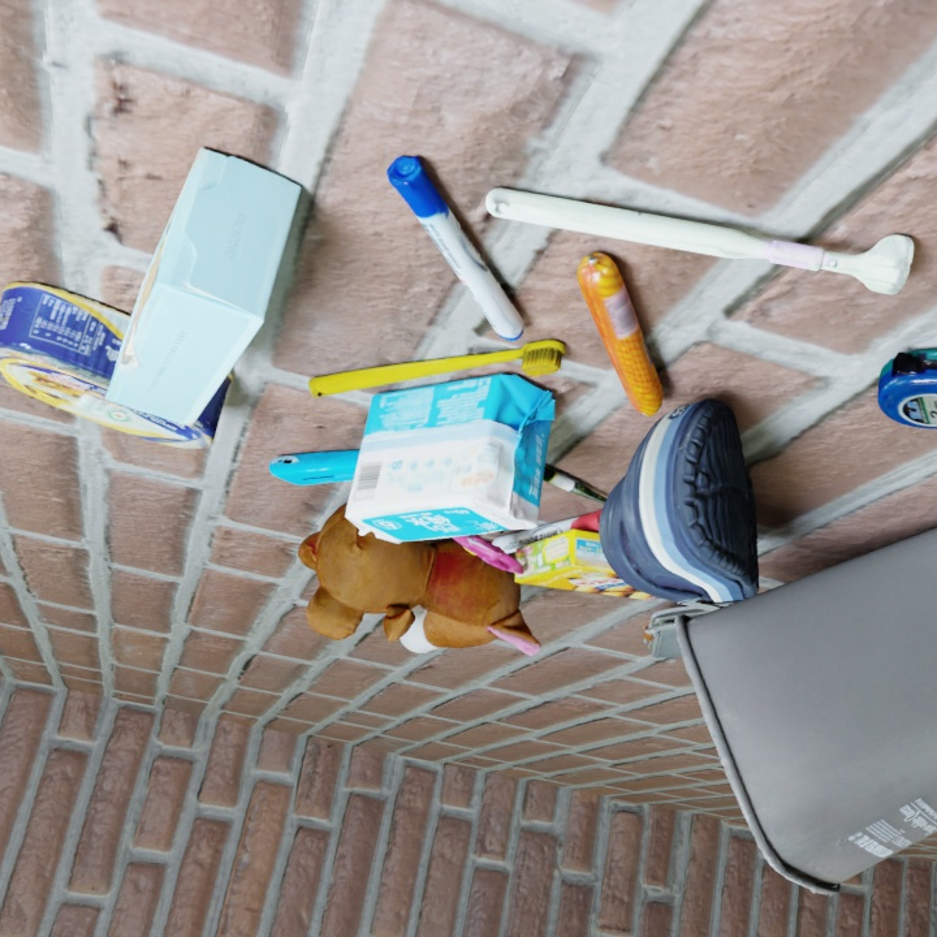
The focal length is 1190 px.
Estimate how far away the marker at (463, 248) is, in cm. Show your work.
Opposite edges: (396, 158), (515, 340)
True size across the view ≈ 10.6 cm
Apparent size = √((515 − 396)² + (340 − 158)²) = 217 px
Depth = focal length × true size / apparent size = 1190 × 10.6 / 217 = 58.1 cm
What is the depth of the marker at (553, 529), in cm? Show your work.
Opposite edges: (495, 545), (599, 518)
True size across the view ≈ 8.8 cm
Apparent size = √((599 − 495)² + (545 − 518)²) = 107 px
Depth = focal length × true size / apparent size = 1190 × 8.8 / 107 = 97.9 cm
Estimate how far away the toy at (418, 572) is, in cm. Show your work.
Opposite edges: (297, 557), (520, 588)
True size across the view ≈ 19.1 cm
Apparent size = √((520 − 297)² + (588 − 557)²) = 225 px
Depth = focal length × true size / apparent size = 1190 × 19.1 / 225 = 101.0 cm
